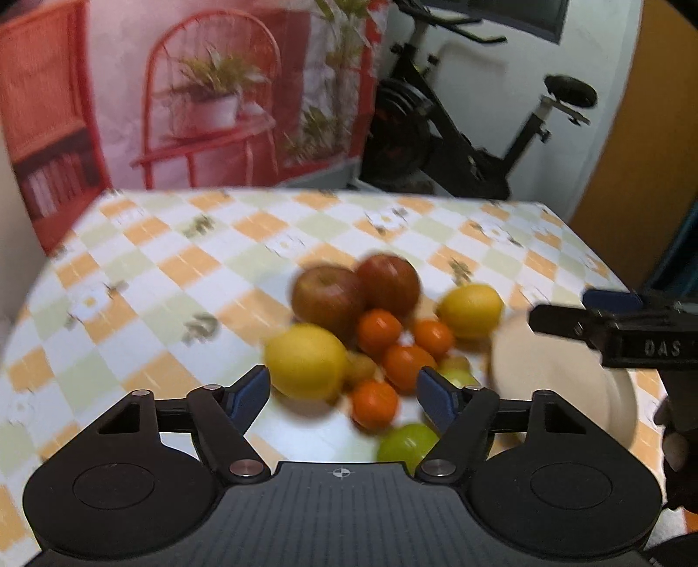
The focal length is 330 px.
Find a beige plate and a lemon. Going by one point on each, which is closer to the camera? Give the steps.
Beige plate: pixel (529, 361), depth ~ 28.7 cm
Lemon: pixel (306, 363), depth ~ 21.5 cm
Compare the depths: 21.5 < 28.7
Answer: lemon
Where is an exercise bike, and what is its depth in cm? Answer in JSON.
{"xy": [401, 144], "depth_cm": 130.4}
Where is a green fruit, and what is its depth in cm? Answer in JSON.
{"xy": [408, 443], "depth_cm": 18.6}
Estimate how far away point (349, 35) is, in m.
0.869
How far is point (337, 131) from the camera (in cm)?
114.0
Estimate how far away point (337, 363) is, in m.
0.227
